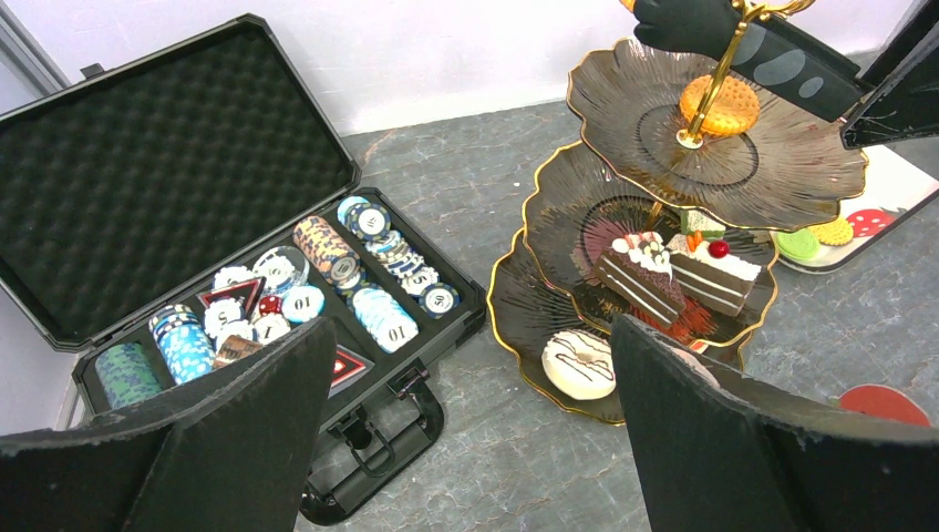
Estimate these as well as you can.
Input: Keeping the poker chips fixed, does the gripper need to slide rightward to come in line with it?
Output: No
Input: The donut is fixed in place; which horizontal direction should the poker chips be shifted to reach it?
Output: Right
